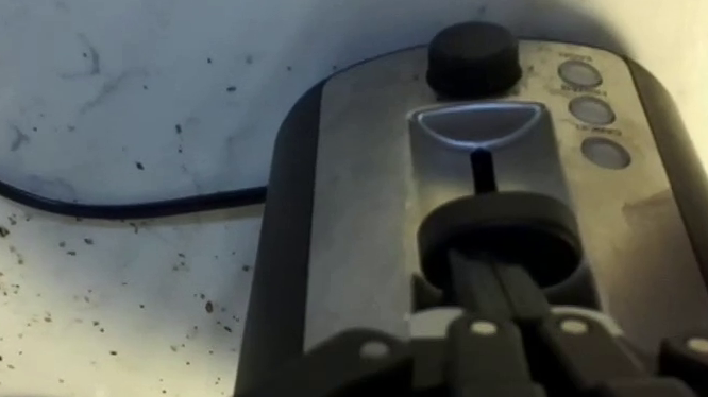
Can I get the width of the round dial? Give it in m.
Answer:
0.027
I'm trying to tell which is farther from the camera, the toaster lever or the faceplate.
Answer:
faceplate
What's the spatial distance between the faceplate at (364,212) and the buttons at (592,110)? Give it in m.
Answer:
0.078
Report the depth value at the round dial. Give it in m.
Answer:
0.232
